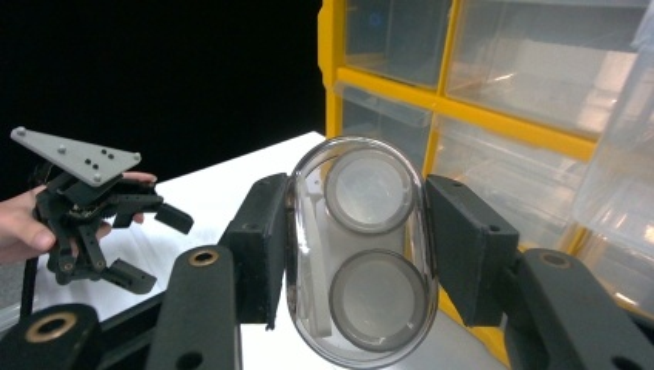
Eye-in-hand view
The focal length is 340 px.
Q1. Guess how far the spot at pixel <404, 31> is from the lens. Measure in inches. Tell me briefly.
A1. Maybe 10.6 inches.

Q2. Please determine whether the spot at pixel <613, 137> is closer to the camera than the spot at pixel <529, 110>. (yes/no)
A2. yes

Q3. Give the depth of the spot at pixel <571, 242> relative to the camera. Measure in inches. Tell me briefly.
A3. Estimated at 8.8 inches.

